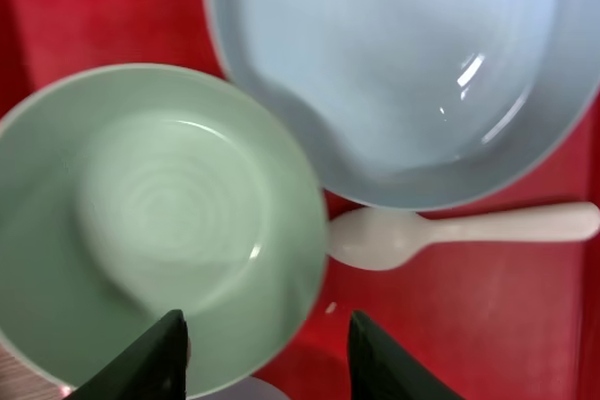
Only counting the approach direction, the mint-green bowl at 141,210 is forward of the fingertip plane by 7.6 cm.
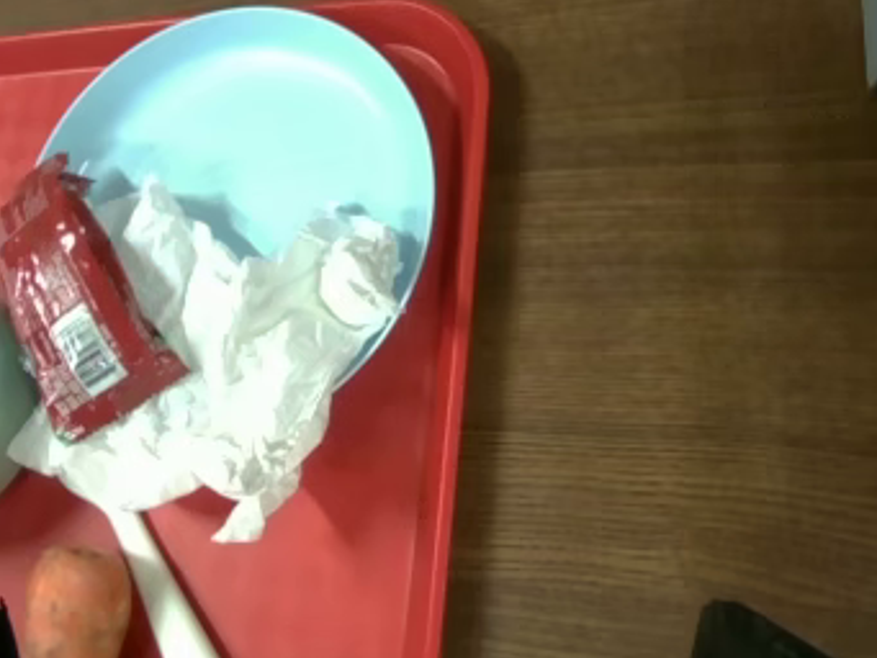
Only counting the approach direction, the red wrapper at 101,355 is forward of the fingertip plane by 20.7 cm.
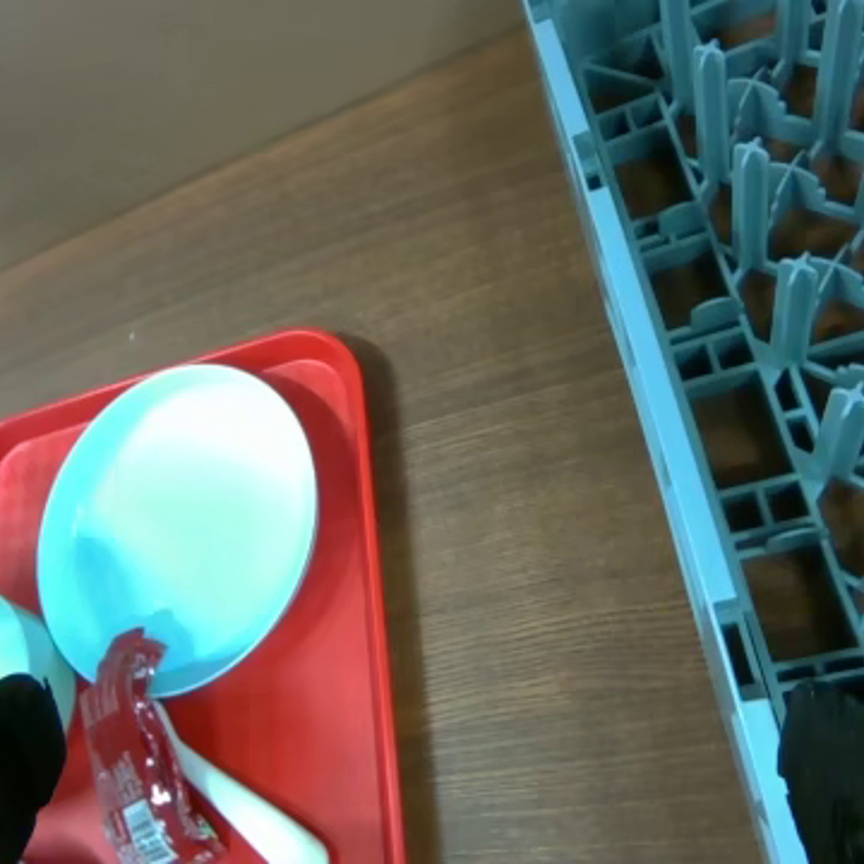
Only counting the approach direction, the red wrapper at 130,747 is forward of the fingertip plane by 20.6 cm.
